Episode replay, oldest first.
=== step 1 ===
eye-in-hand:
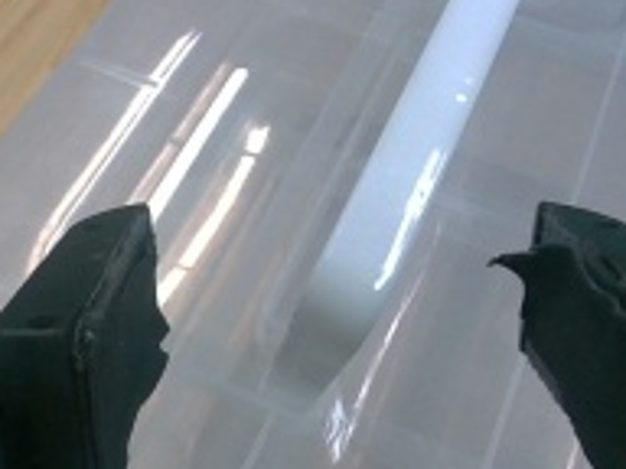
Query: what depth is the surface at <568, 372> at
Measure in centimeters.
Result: 9.9 cm.
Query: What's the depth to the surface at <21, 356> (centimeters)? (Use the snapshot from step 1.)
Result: 7.5 cm.
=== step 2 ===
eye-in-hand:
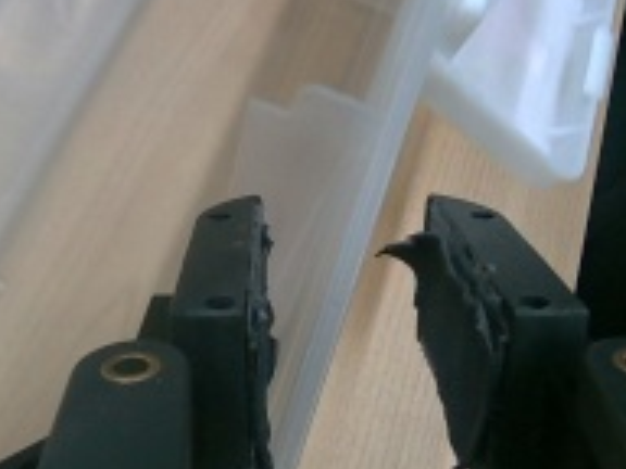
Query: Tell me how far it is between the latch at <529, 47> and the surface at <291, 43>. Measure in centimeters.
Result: 9.5 cm.
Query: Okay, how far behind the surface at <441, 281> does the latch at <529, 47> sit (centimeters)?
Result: 6.3 cm.
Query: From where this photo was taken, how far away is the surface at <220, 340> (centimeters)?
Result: 8.0 cm.
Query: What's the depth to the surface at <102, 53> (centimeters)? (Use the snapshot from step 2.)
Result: 22.1 cm.
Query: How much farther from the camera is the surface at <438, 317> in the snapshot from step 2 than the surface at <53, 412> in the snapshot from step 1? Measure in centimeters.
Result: 2.7 cm.
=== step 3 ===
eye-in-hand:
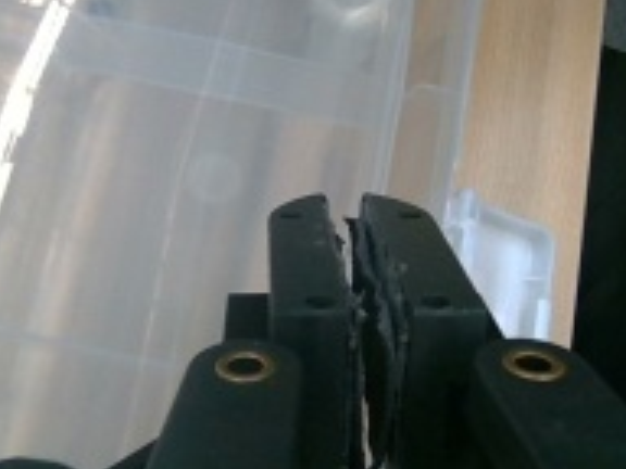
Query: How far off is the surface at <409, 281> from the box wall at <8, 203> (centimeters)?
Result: 25.8 cm.
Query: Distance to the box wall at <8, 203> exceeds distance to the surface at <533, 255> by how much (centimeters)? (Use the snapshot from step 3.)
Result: 6.2 cm.
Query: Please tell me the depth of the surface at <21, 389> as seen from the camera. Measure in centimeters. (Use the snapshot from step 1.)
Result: 7.6 cm.
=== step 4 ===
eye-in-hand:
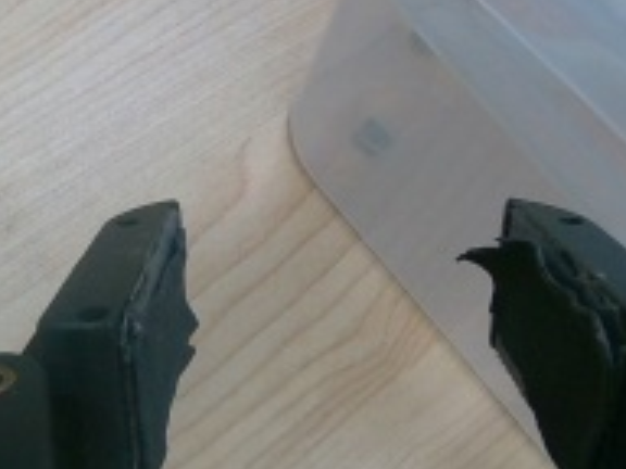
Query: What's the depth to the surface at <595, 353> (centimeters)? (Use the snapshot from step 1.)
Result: 9.2 cm.
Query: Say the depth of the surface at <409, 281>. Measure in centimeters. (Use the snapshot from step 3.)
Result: 9.1 cm.
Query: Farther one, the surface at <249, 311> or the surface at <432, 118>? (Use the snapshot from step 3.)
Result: The surface at <432, 118>.
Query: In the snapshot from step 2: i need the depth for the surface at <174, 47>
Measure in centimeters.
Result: 22.8 cm.
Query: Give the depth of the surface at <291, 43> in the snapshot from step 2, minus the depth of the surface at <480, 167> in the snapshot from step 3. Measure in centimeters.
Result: -8.7 cm.
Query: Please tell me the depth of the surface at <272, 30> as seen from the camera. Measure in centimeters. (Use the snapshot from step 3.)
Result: 33.7 cm.
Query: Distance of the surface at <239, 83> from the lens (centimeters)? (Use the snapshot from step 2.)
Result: 22.8 cm.
